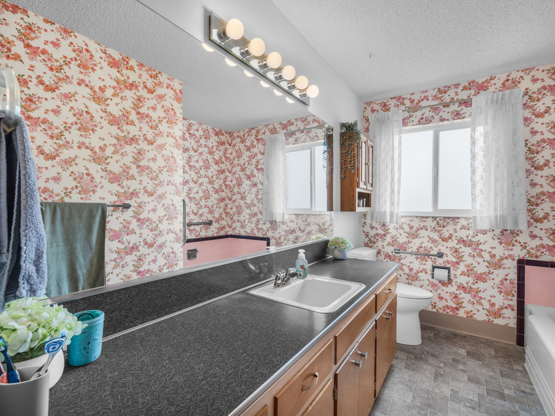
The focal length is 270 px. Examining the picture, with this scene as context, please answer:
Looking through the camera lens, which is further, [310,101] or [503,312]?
[503,312]

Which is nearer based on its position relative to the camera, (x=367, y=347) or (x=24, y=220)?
(x=24, y=220)

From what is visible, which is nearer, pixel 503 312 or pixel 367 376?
pixel 367 376

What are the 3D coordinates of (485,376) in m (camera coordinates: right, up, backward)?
(1.51, -1.23, -1.94)

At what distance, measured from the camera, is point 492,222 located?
235 cm

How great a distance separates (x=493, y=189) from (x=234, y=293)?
2418mm

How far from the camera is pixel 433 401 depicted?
1.69 meters

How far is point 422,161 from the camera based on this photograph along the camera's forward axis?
2.83 metres

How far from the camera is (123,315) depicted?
37.0 inches

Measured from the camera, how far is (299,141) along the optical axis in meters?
1.83

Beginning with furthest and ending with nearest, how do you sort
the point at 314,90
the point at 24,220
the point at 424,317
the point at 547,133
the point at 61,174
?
1. the point at 424,317
2. the point at 547,133
3. the point at 314,90
4. the point at 61,174
5. the point at 24,220

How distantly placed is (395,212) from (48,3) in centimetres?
283

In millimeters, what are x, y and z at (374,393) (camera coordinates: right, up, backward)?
(570, -1096, -1583)

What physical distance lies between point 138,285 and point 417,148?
9.45 ft

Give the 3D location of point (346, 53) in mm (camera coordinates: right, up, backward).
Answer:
(553, 1238, -2160)

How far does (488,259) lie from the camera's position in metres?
2.48

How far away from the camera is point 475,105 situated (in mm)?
2454

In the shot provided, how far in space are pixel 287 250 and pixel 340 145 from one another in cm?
123

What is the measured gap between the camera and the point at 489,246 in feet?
8.13

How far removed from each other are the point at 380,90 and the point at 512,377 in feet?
8.69

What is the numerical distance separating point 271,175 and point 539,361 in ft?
7.33

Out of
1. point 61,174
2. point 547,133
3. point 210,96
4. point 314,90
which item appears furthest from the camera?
point 547,133

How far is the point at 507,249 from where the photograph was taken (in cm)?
240
